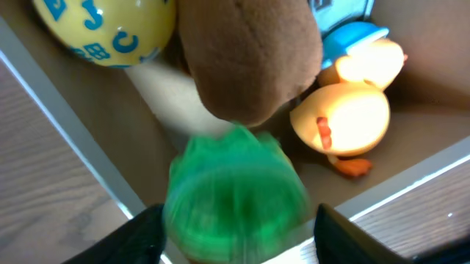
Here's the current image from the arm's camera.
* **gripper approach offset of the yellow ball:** 0.043 metres
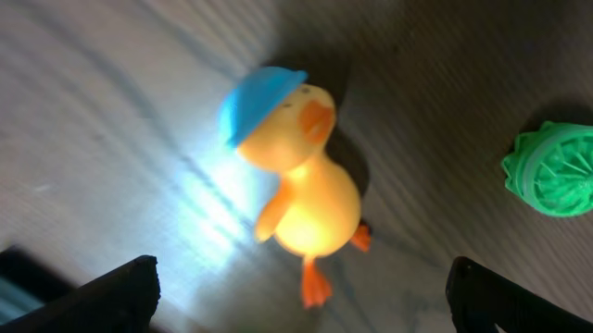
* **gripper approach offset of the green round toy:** 0.071 metres
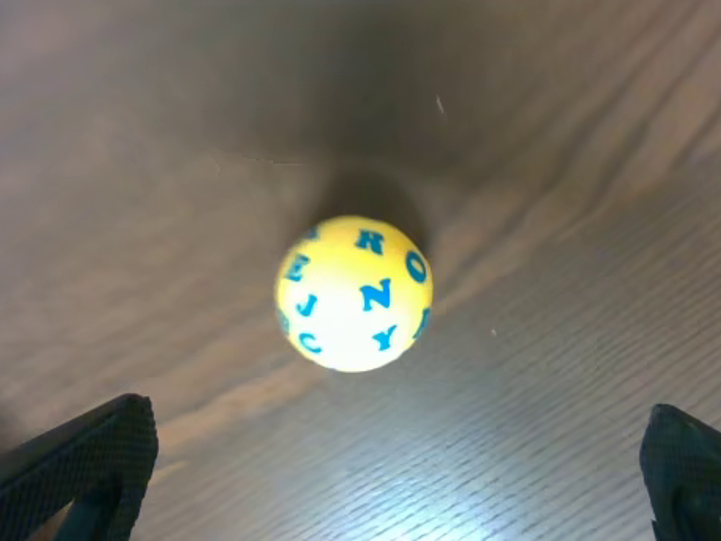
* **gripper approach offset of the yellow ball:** 0.096 metres
